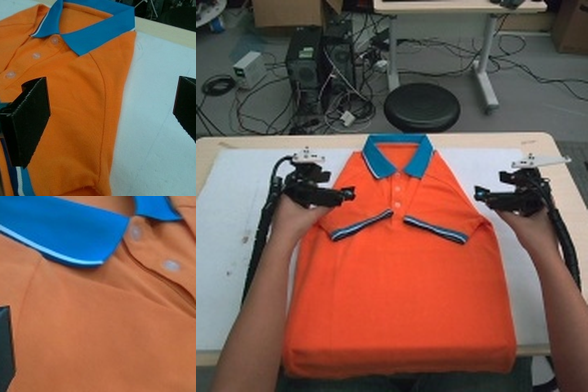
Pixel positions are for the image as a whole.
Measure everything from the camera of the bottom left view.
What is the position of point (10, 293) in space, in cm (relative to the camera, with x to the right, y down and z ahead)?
(-6.0, 0.0, 21.1)

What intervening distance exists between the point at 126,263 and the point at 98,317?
0.054 metres

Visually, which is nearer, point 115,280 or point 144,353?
point 144,353

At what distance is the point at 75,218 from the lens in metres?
0.245

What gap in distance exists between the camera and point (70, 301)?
0.697ft

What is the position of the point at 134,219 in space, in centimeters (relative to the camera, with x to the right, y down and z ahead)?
(2.9, -5.9, 25.3)

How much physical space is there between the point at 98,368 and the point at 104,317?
3.7 centimetres

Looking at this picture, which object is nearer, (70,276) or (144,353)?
(144,353)

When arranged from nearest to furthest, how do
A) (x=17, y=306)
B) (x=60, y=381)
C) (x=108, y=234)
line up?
(x=60, y=381), (x=17, y=306), (x=108, y=234)

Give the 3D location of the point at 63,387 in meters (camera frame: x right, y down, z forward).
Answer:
(-0.020, 0.054, 0.175)

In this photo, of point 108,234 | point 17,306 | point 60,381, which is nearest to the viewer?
point 60,381

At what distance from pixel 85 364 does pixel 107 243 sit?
97mm

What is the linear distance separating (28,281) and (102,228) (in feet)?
0.234

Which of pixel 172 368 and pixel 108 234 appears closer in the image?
pixel 172 368

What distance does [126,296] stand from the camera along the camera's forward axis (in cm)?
21.6

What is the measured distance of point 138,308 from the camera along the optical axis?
21.1 centimetres

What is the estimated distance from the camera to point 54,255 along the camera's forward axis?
0.769 ft

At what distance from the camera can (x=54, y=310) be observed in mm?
207

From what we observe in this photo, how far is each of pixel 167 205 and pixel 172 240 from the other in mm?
45

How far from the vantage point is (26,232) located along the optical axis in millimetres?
241

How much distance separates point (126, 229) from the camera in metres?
0.248

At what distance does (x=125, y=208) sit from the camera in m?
0.284

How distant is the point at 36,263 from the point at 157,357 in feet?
0.358
